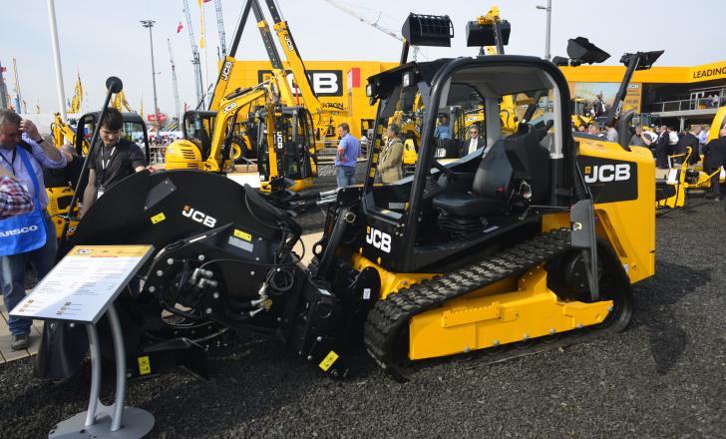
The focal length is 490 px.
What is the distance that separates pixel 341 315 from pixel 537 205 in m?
1.63

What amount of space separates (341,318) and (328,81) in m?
33.0

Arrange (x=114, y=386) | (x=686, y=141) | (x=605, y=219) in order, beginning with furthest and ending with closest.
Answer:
(x=686, y=141) → (x=605, y=219) → (x=114, y=386)

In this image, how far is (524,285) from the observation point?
11.9 feet

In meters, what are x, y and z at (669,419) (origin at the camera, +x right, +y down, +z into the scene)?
(1.78, 1.16, 2.83)

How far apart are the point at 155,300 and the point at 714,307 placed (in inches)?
187

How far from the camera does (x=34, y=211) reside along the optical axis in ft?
11.8

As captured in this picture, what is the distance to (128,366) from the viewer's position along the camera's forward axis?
302 centimetres

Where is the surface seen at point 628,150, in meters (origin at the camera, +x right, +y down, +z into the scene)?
(2.35, -0.61, 4.31)

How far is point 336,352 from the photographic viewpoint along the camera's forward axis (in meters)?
3.25

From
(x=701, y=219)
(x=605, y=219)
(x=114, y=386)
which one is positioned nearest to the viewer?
(x=114, y=386)

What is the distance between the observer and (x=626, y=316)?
3914mm

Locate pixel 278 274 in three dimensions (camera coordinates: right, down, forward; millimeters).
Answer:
(-549, 361, 3178)

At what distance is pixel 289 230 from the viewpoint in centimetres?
334

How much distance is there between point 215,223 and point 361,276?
3.43ft

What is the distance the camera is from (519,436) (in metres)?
2.73

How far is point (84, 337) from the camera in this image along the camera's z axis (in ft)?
9.37

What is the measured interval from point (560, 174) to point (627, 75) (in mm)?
1472

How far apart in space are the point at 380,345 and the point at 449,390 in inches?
22.0

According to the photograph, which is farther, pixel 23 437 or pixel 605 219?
pixel 605 219

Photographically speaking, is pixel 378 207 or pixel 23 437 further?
pixel 378 207

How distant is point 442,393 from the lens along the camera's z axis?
317cm

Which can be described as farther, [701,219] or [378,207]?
[701,219]
